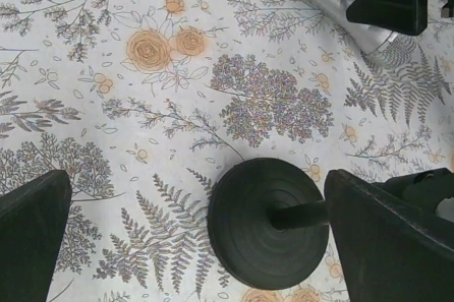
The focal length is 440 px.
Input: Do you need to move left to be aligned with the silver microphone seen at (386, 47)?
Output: no
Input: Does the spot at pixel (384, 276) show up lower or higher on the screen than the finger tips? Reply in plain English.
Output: The spot at pixel (384, 276) is lower in the frame.
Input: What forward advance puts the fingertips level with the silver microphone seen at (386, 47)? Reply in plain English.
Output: The along-axis distance from the fingertips to the silver microphone seen at (386, 47) works out to 25.7 cm.
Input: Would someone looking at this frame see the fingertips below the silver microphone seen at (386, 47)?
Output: Yes.
